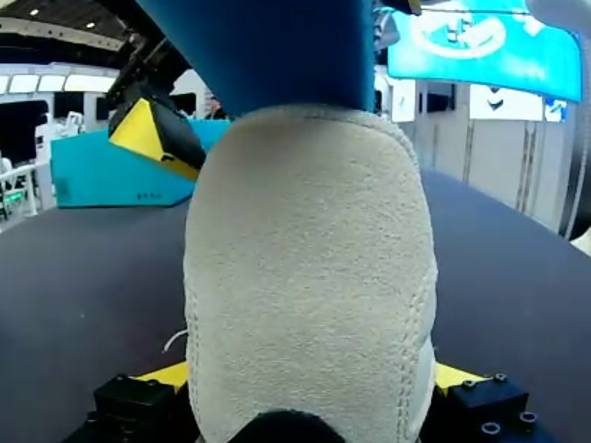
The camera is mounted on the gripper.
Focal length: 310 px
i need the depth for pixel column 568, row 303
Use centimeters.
18.8 centimeters

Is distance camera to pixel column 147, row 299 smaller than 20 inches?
Yep

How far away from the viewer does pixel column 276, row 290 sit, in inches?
2.3 inches

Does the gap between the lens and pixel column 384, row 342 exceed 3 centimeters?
Yep

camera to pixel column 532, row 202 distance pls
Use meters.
2.816 meters

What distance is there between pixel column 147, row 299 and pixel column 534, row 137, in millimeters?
4027 millimeters

